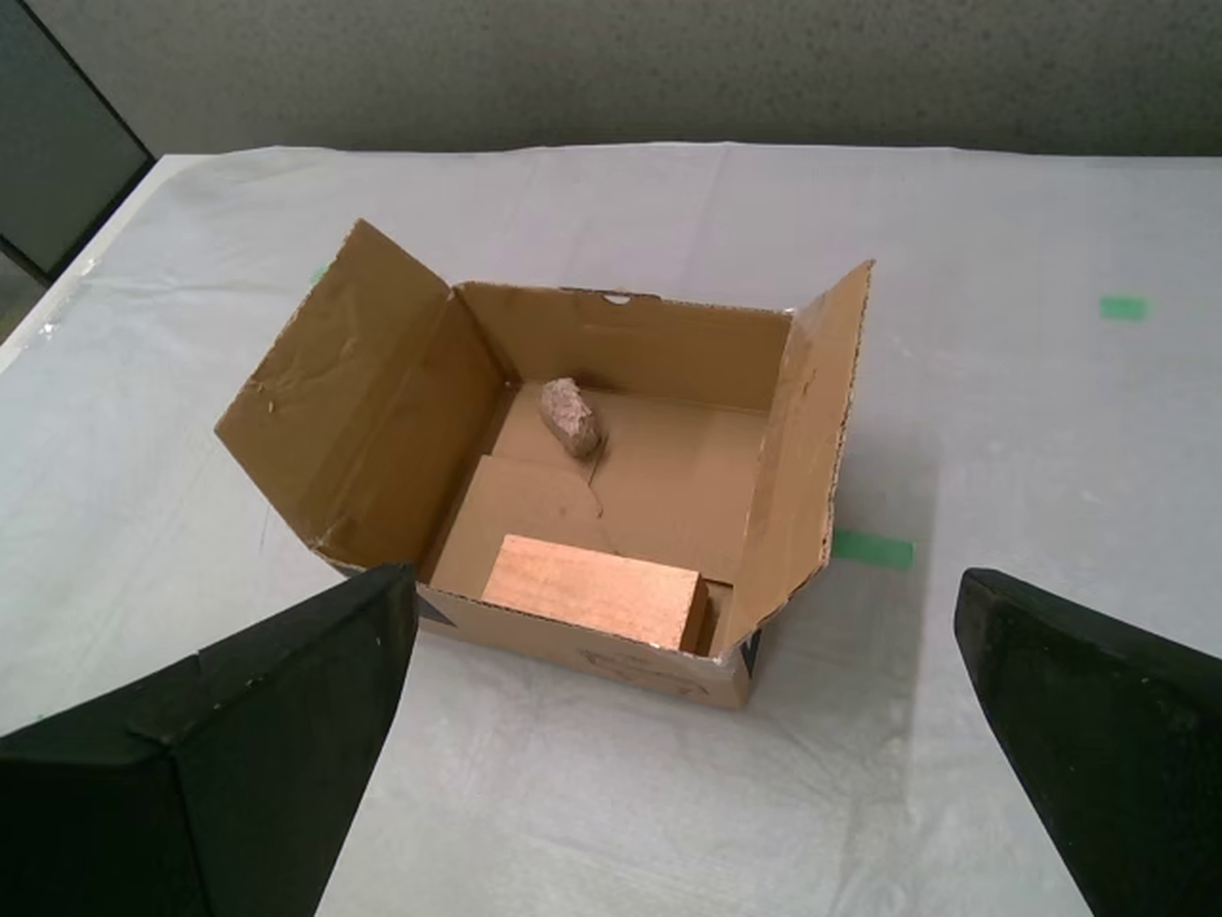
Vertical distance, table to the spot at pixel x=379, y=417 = 99 millimetres
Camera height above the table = 420 millimetres
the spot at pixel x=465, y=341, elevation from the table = 67 millimetres
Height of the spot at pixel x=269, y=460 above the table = 144 millimetres
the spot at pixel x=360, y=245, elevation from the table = 166 millimetres
